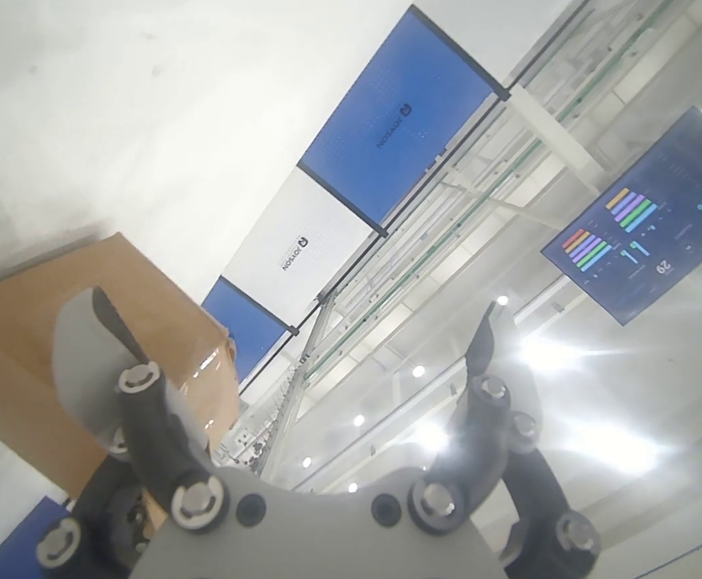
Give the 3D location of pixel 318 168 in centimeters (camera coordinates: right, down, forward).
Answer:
(-29.8, -110.3, 289.9)

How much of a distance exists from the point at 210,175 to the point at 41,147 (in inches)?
6.01

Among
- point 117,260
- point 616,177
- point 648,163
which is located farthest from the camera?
point 616,177

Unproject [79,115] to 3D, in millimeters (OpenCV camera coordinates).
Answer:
(-98, -63, 103)

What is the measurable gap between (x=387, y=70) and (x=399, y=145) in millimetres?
607

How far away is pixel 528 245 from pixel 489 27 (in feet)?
7.81

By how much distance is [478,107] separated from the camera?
2656 mm

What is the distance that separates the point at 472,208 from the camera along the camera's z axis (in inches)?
159.81

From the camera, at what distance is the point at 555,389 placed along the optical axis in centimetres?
397.6

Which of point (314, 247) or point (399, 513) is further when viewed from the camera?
point (314, 247)

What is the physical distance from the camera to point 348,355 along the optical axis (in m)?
5.53

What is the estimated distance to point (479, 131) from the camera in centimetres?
293.5

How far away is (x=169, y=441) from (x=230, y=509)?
0.02 meters

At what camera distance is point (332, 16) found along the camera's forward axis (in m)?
0.24

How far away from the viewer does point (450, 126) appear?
271.9 cm

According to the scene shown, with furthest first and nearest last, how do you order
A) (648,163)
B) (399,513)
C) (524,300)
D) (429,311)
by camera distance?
(429,311)
(524,300)
(648,163)
(399,513)

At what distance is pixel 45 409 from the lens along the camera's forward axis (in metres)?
0.10

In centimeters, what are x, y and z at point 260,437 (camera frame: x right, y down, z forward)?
(-177.0, 290.4, 609.2)

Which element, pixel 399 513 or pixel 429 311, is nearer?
pixel 399 513

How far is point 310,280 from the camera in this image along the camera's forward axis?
3.25 meters

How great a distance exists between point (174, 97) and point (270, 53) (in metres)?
0.09

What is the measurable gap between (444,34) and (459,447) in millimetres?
3240

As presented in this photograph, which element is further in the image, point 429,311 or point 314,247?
point 429,311
